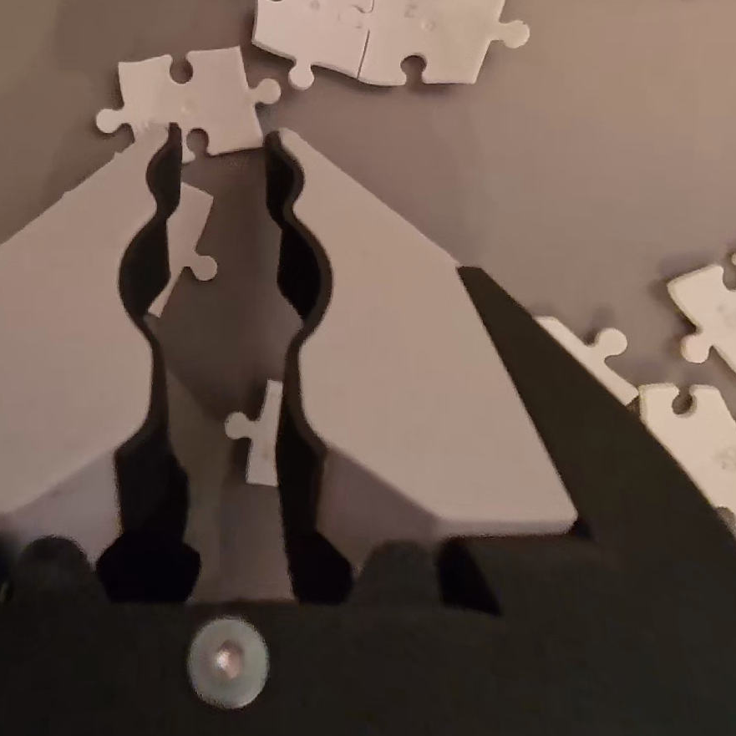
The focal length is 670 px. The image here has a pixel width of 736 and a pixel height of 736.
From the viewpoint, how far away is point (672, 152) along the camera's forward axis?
0.160 m

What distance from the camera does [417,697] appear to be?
2.25 inches

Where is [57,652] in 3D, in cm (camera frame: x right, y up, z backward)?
(-2.4, -2.0, -5.3)

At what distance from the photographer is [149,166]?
10.5 cm

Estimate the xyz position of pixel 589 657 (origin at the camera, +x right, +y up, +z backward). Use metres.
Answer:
(0.016, -0.021, -0.066)

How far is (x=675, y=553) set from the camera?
0.074m

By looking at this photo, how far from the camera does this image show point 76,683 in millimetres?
52

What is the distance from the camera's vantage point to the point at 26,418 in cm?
6.9

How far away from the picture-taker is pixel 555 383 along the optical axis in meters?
0.086

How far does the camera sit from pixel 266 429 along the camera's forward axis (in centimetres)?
15.9

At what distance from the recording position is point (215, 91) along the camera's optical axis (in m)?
0.141
